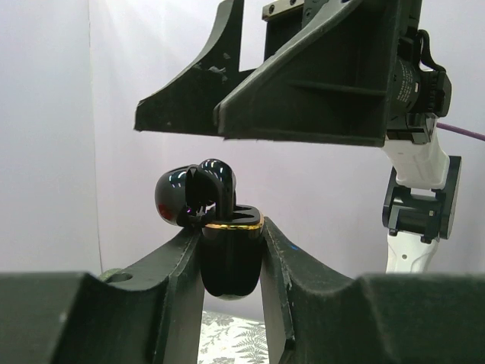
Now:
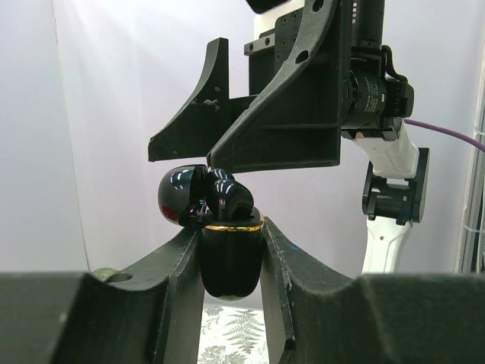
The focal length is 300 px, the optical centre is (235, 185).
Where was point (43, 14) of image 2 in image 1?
[79, 15]
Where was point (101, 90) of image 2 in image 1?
[127, 90]
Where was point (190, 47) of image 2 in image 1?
hidden
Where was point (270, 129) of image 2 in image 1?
moved
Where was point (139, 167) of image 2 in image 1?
[158, 169]
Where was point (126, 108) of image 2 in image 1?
hidden
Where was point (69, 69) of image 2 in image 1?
[98, 69]
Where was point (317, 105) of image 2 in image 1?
moved
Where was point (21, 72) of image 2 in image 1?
[53, 68]
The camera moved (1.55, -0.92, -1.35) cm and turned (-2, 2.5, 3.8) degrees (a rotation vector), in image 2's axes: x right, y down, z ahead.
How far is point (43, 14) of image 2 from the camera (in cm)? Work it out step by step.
Match in image 1: (79, 15)
Lens distortion: small
With the camera's turn undone = (79, 15) rotated by (2, -2.5, -3.8) degrees = (47, 8)
Parallax in y = 8 - 14 = -6 px, too small to triangulate
Estimated depth ~ 79.7 cm
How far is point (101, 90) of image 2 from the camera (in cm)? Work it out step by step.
Match in image 1: (127, 90)
Lens distortion: small
With the camera's turn undone = (127, 90) rotated by (2, -2.5, -3.8) degrees = (104, 85)
Parallax in y = 85 - 90 = -5 px, too small to triangulate
Estimated depth ~ 82.4 cm
